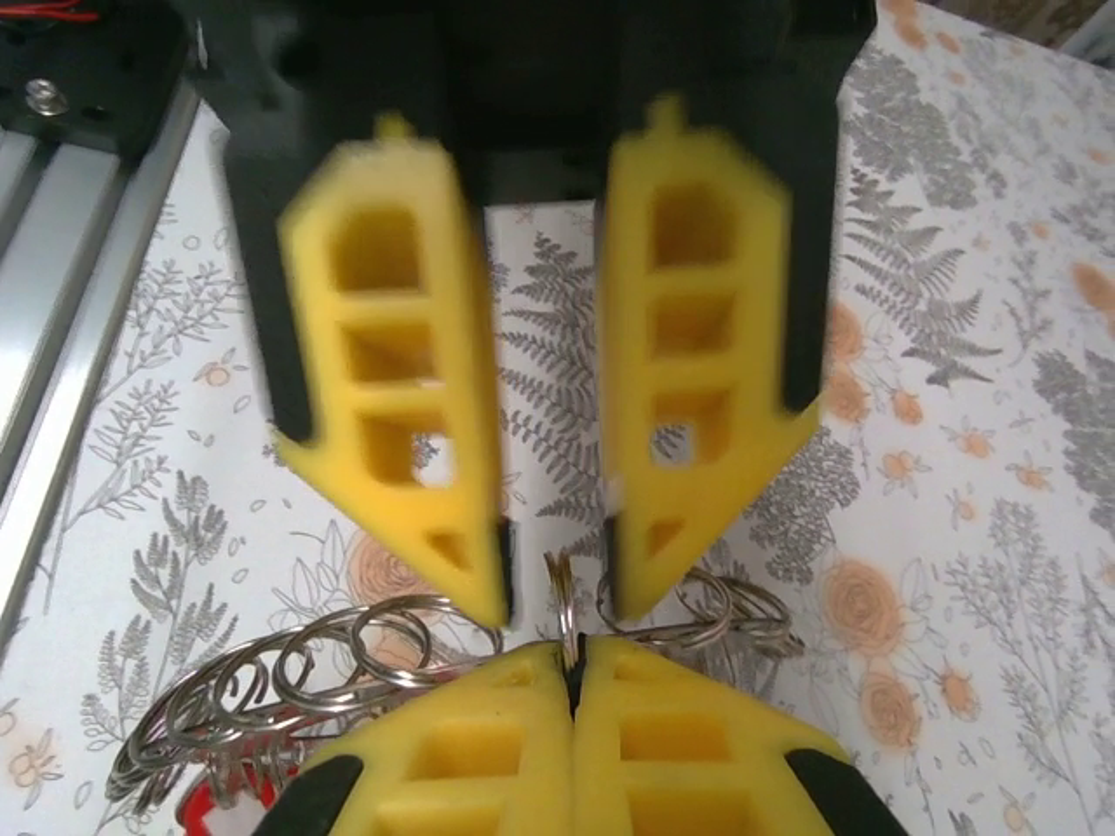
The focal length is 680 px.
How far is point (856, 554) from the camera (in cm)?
30.5
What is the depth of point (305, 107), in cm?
7.7
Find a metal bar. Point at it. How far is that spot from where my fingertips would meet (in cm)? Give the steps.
Where the fingertips would meet: at (571, 676), depth ≈ 9.3 cm
Metal bar: at (44, 465), depth ≈ 22.4 cm
Forward = object depth - fingertip depth = 22.4 - 9.3 = 13.1 cm
Right of the fingertips ≈ -17.4 cm
Down from the fingertips ≈ -1.9 cm
Straight-line distance = √(forward² + right² + down²) = √(13.1² + (-17.4)² + (-1.9)²) = 21.9 cm
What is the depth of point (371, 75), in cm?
7.7
